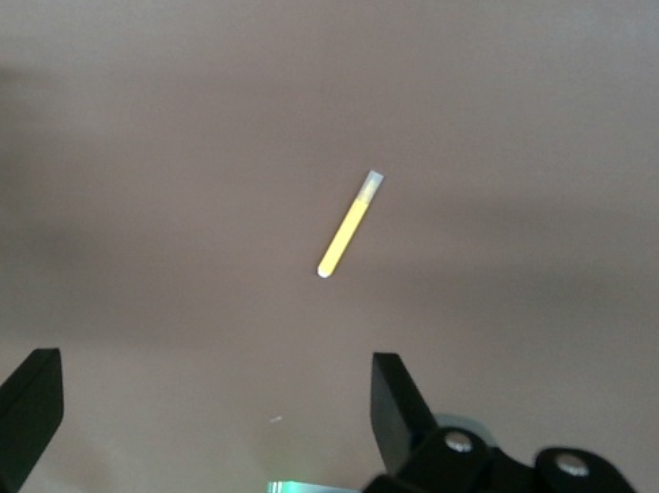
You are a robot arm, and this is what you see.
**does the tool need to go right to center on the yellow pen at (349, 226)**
yes

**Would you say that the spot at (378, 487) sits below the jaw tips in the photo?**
yes

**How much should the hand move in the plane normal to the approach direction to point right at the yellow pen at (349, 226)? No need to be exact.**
12 cm to the right, 5 cm down

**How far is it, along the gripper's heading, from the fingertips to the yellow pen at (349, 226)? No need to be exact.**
about 41 cm

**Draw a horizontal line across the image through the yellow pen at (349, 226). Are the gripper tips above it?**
no

